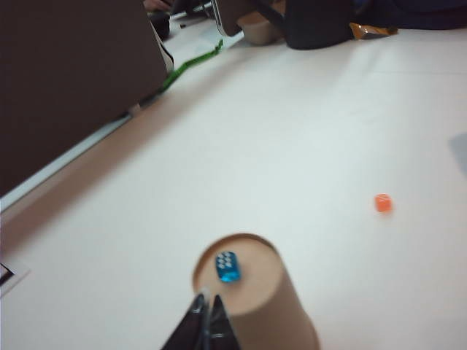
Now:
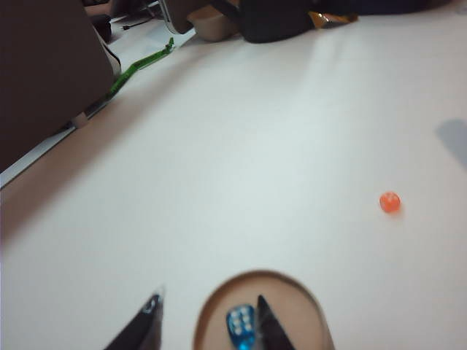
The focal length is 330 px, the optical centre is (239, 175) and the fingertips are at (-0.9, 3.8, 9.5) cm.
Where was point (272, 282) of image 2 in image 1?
[253, 242]
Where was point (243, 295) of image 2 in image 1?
[232, 248]
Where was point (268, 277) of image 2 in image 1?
[251, 239]
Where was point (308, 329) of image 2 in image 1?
[270, 273]
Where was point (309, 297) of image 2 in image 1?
[275, 253]
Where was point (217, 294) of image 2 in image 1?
[215, 246]
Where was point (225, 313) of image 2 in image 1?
[215, 255]
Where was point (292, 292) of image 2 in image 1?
[266, 250]
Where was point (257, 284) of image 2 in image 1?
[243, 242]
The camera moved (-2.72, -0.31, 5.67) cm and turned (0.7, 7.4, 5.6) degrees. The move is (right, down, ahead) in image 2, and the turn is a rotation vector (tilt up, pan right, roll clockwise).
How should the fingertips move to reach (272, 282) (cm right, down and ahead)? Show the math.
Same point in image 1: (253, 242)
Lens distortion: small
Without the rotation = (253, 242) rotated by (-0.7, -7.4, -5.6) degrees = (217, 247)
Parallax in x = 217 - 272 = -55 px
Pixels from centre = 217 - 239 = -22 px
Depth = (focal length * move right - pixels from centre * move ahead) / parallax = (330 * (-2.72) - (-22) * 5.67) / (-55) = (-897.6 - (-124.74)) / (-55) = -772.86 / (-55) = 14.1 cm
Right of the camera = (x - centre x) * depth / focal length = (272 - 239) * 14.1 / 330 = 1.4 cm
Down from the camera = (y - centre y) * depth / focal length = (282 - 175) * 14.1 / 330 = 4.6 cm
Offset = (right, down, depth) - fingertips = (1.4, 4.6, 14.1) - (-0.9, 3.8, 9.5) = (2.3, 0.8, 4.6) cm
Between the fingers? no
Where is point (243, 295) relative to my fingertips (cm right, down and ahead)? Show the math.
Same point in image 1: (232, 248)
Lens distortion: small
Without the rotation = (232, 248) rotated by (-0.7, -7.4, -5.6) degrees = (196, 255)
Parallax in x = 196 - 243 = -47 px
Pixels from centre = 196 - 239 = -43 px
Depth = (focal length * move right - pixels from centre * move ahead) / parallax = (330 * (-2.72) - (-43) * 5.67) / (-47) = (-897.6 - (-243.81)) / (-47) = -653.79 / (-47) = 13.9 cm
Right of the camera = (x - centre x) * depth / focal length = (243 - 239) * 13.9 / 330 = 0.2 cm
Down from the camera = (y - centre y) * depth / focal length = (295 - 175) * 13.9 / 330 = 5.1 cm
Offset = (right, down, depth) - fingertips = (0.2, 5.1, 13.9) - (-0.9, 3.8, 9.5) = (1.1, 1.3, 4.4) cm
Between the fingers? no
